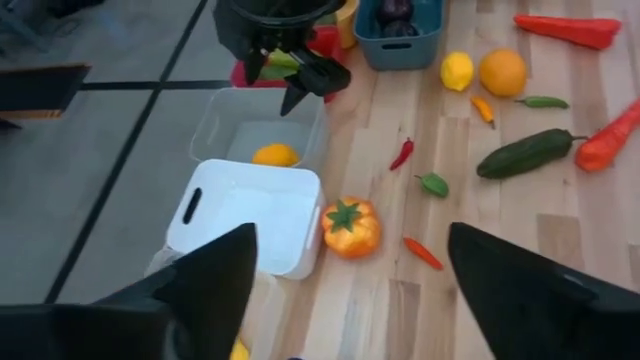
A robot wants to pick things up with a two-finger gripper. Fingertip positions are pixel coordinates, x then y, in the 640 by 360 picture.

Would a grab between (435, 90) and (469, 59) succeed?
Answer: Yes

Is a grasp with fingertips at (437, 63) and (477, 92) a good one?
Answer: No

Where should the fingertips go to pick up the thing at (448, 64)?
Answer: [[438, 93], [474, 61]]

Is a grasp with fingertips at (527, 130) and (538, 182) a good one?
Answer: Yes

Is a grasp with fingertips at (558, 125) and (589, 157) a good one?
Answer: No

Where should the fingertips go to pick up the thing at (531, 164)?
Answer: [[501, 137], [542, 184]]

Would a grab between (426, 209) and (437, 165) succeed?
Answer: Yes

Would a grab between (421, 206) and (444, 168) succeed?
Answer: Yes

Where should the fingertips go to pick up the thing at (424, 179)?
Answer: [[426, 200], [442, 175]]

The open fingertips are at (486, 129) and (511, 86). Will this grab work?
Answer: No

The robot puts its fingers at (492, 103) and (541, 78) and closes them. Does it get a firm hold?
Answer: No

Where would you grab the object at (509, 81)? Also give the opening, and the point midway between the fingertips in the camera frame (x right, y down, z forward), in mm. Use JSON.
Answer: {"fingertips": [[475, 64], [527, 90]], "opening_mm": 88, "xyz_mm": [270, -162, 489]}

